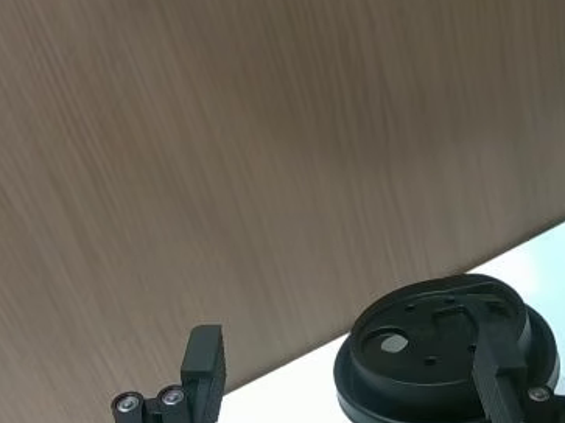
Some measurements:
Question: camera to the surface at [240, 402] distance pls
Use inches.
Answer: That's 16 inches.

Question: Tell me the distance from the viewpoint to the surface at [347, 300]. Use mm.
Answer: 436 millimeters or so.

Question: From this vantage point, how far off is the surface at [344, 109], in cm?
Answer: Estimated at 39 centimeters.

